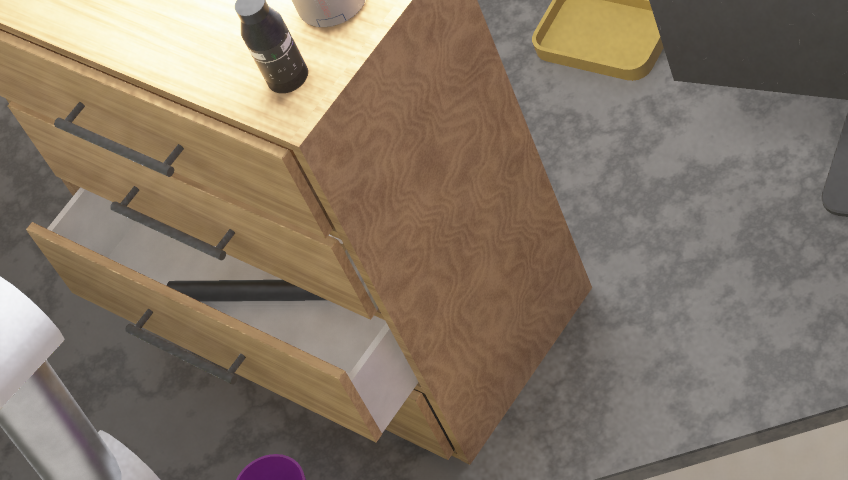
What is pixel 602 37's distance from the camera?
9.655 feet

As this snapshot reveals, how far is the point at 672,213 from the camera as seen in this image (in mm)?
2755

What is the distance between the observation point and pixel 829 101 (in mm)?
2785

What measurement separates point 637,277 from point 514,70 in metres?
0.385

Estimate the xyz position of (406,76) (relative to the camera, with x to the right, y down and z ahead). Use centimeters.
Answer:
(-1.7, -16.3, 225.0)

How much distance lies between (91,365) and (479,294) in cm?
61.2

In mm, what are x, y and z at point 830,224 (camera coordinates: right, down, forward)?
(482, -18, 2682)

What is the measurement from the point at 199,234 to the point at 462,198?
0.302 metres

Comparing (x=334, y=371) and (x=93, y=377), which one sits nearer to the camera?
(x=334, y=371)

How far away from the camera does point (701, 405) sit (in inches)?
101.98

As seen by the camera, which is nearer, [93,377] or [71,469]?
[71,469]

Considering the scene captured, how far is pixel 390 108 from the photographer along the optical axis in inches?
88.45

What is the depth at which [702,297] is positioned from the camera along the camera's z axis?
8.772 feet

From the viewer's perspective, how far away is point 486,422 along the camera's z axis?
262.8 centimetres

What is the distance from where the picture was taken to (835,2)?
2.481 m

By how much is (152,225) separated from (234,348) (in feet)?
0.562

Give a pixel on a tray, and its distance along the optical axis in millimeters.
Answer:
[600,37], 2944 millimeters

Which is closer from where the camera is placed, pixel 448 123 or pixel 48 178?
pixel 448 123
